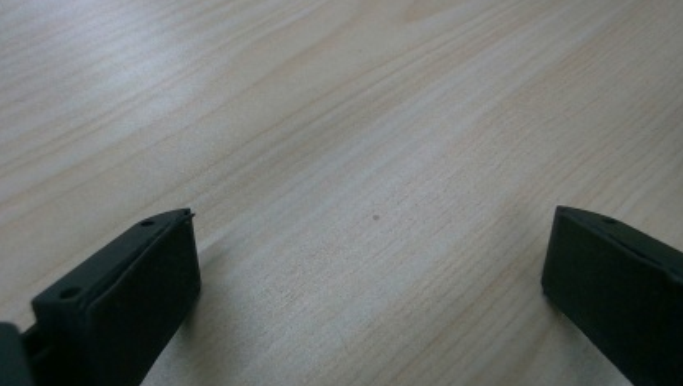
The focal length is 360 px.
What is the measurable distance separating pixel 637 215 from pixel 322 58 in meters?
0.119

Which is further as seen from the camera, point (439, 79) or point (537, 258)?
point (439, 79)

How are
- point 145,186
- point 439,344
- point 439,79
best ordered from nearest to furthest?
point 439,344, point 145,186, point 439,79

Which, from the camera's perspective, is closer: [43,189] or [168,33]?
[43,189]

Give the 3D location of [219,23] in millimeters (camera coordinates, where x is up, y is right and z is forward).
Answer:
(70, -51, 147)

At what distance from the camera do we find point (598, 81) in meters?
0.134

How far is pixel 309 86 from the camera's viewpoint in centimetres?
13.2

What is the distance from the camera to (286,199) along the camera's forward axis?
0.363 feet

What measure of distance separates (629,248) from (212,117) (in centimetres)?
12.1

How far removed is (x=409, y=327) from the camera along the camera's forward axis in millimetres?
94

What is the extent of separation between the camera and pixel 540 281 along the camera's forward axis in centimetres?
9.9

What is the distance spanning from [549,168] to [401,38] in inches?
2.95

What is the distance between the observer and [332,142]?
121 mm

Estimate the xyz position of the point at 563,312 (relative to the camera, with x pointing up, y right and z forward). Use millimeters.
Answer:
(-31, 57, 90)

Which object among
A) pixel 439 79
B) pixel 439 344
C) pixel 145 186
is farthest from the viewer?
pixel 439 79

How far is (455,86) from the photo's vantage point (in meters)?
0.132

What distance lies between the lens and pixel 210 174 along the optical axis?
0.115 m

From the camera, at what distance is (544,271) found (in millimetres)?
98

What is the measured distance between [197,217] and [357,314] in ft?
0.182

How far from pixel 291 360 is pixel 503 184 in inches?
3.23

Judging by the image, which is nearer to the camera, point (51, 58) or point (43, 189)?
point (43, 189)

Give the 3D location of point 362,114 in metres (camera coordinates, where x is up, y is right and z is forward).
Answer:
(0.028, 0.007, 0.126)
